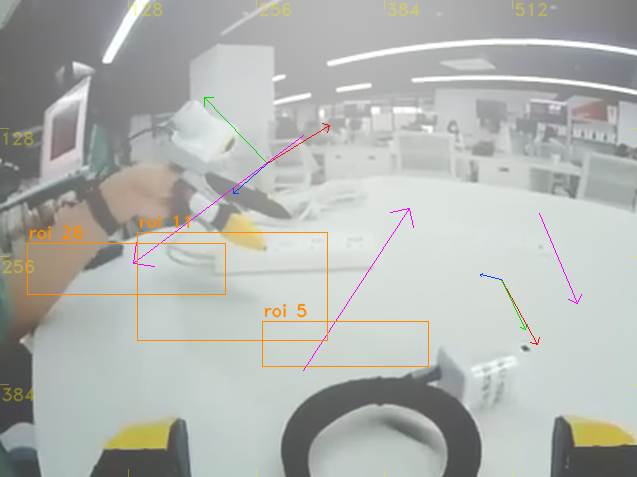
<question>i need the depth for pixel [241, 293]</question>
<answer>Approx. 38 centimetres.</answer>
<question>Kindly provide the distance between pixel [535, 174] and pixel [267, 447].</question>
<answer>Approx. 254 centimetres.</answer>
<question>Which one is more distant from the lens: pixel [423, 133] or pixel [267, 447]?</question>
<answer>Pixel [423, 133].</answer>
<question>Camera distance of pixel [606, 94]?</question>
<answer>Approx. 345 centimetres.</answer>
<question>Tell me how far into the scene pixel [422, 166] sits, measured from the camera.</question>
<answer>Approx. 250 centimetres.</answer>
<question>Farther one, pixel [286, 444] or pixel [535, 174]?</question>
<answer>Pixel [535, 174].</answer>
